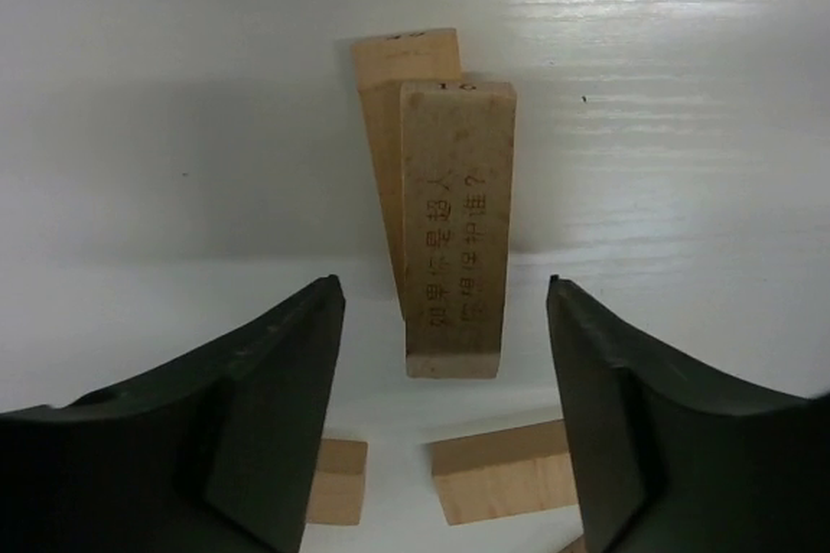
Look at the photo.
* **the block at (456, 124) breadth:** 24 millimetres
